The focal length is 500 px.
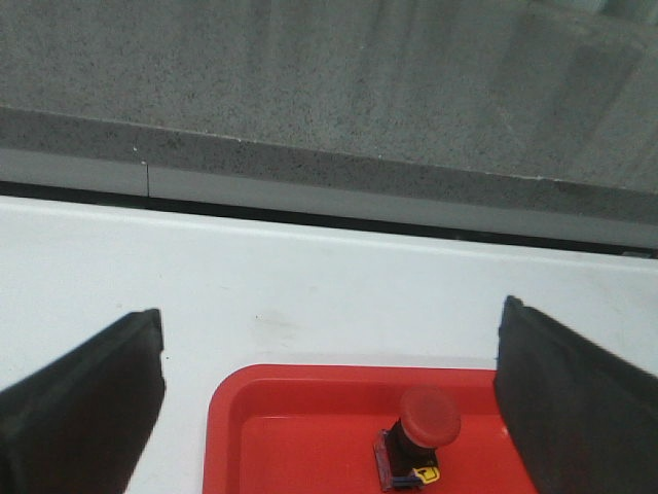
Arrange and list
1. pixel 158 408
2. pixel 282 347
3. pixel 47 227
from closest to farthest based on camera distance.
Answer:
pixel 158 408 < pixel 282 347 < pixel 47 227

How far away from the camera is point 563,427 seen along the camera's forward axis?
0.082 metres

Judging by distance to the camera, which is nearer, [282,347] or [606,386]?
[606,386]

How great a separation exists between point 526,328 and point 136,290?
0.391 metres

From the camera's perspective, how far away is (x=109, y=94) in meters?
0.460

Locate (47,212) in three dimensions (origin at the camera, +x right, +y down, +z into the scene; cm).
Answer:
(-26.0, -1.1, 46.9)

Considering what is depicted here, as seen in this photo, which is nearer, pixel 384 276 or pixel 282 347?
pixel 282 347

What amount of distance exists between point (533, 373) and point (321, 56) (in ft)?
1.887

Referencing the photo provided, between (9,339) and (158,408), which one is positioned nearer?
(158,408)

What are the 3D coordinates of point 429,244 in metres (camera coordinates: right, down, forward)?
(0.108, 0.022, 0.547)

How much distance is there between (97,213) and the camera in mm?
482

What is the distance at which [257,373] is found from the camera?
35.9 cm

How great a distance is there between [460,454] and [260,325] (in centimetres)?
18.4

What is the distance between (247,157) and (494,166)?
0.244 m

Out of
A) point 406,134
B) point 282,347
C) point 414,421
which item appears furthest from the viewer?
point 406,134

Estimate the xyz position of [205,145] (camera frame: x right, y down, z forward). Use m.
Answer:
(-0.112, -0.070, 0.453)

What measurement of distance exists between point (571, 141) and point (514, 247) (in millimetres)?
135

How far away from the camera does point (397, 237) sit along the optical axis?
21.45 inches

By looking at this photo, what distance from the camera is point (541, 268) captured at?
0.552 meters

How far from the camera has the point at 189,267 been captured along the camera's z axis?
458mm

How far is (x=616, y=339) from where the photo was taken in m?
0.493

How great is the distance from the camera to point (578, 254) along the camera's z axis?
58.3 centimetres
